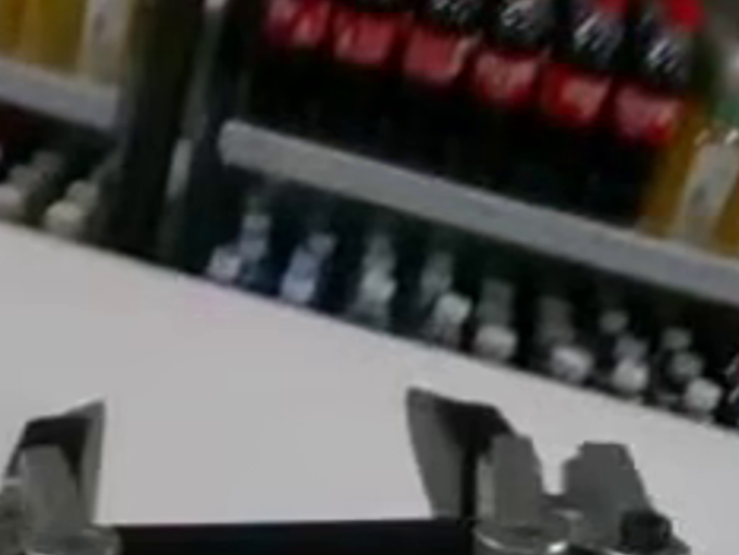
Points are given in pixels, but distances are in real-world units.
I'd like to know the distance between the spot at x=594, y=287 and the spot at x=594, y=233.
11.1 inches
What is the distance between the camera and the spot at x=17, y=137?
48.8 inches
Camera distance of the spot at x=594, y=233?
42.6 inches
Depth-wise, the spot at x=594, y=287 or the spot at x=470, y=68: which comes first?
The spot at x=470, y=68
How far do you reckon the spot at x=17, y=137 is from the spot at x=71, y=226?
7.6 inches
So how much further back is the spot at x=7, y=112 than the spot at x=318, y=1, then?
8.1 inches
